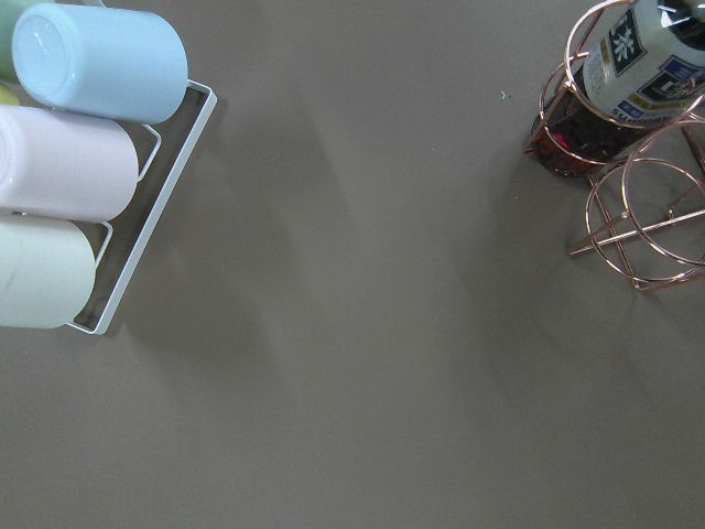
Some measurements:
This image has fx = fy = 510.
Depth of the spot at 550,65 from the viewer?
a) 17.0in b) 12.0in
a
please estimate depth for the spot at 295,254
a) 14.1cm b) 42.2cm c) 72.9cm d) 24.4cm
b
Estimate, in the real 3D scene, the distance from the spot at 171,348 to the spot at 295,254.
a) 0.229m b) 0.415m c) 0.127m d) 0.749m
c
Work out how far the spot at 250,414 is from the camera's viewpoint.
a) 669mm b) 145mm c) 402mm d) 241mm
c
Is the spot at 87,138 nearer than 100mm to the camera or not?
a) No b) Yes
a
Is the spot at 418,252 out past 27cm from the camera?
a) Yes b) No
a
